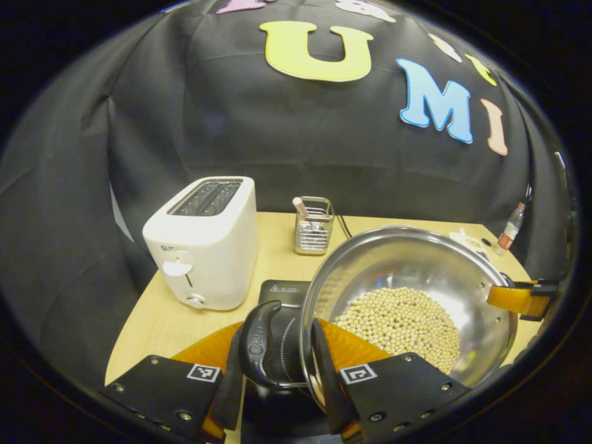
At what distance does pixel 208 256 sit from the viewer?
0.645 ft

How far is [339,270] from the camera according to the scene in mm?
193

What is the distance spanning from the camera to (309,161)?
1.708ft

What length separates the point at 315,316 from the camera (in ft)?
0.471

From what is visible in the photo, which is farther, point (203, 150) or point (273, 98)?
point (203, 150)

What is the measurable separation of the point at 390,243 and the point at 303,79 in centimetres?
48.6

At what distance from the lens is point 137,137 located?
1.310 feet

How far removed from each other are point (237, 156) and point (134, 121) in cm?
37.7

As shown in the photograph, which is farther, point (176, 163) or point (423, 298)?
point (176, 163)

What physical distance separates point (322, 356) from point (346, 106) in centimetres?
57.5

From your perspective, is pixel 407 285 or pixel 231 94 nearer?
pixel 407 285

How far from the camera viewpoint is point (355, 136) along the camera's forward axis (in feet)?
1.595

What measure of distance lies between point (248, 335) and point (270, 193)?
1.649 ft

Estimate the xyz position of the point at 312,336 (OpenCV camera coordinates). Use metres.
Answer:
(0.012, 0.083, 0.107)

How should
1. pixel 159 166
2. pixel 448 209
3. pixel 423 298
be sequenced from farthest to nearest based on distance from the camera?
pixel 448 209
pixel 159 166
pixel 423 298

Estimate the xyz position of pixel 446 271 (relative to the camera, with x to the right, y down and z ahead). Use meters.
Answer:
(0.219, 0.079, 0.215)

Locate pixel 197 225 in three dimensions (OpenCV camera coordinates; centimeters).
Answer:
(-11.1, 0.4, 20.2)

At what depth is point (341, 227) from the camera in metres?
0.548

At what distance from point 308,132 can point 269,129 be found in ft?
0.335

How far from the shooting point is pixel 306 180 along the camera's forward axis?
1.808 feet

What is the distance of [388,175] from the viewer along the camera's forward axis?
0.553 metres

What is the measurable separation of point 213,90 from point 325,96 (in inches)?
11.78

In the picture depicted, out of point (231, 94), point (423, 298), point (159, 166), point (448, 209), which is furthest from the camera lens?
point (448, 209)
